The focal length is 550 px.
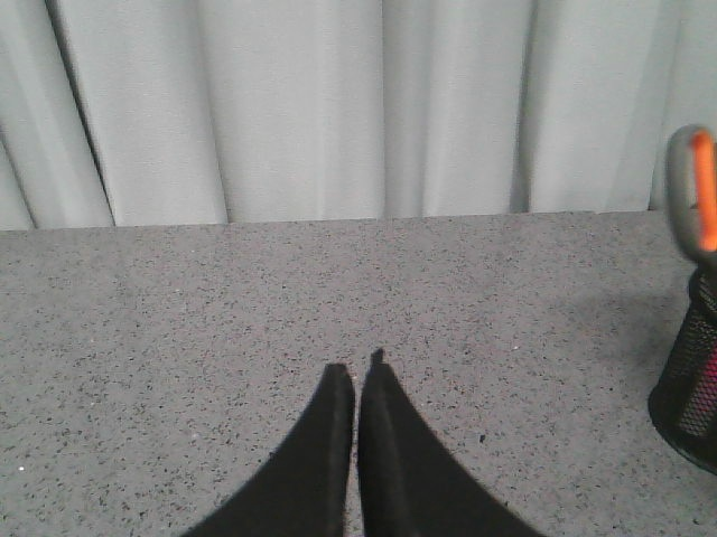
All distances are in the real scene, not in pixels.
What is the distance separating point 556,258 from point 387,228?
160 mm

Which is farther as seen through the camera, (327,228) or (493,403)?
(327,228)

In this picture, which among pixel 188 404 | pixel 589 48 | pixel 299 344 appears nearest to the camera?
pixel 188 404

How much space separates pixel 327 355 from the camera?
39.3cm

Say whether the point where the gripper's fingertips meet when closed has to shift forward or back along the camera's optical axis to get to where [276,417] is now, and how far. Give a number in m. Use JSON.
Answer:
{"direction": "forward", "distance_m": 0.229}

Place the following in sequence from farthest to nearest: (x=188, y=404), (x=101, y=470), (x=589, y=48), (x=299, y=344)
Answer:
1. (x=589, y=48)
2. (x=299, y=344)
3. (x=188, y=404)
4. (x=101, y=470)

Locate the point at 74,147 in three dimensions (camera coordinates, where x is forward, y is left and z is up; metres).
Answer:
(0.491, 0.251, 0.087)

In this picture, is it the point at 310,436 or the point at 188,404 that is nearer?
the point at 310,436

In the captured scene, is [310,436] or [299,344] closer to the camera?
[310,436]

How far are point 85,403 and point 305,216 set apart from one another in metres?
0.277

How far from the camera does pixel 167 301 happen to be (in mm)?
440

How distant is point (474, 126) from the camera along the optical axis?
20.51 inches

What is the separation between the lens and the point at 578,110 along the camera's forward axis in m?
0.523

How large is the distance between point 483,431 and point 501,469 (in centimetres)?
2.7

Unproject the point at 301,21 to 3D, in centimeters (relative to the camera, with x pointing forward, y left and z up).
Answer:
(47.2, 4.9, 19.1)

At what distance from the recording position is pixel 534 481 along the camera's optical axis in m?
0.312

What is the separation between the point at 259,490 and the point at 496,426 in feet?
0.995

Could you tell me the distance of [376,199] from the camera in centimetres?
55.3

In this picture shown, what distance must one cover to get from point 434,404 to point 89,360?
23.8 centimetres

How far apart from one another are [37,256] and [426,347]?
34.8 cm

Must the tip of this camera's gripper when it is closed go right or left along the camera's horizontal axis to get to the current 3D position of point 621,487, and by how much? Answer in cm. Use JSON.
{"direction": "right", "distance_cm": 14.6}

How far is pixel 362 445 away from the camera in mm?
100

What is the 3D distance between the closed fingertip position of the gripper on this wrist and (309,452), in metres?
0.039

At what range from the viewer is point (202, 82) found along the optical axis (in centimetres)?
49.2

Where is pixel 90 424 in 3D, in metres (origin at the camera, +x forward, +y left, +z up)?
(0.339, 0.164, -0.109)

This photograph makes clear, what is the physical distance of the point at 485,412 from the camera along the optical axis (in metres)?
0.353

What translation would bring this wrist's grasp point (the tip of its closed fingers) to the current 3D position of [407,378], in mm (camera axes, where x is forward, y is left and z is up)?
(260, -33, -57)
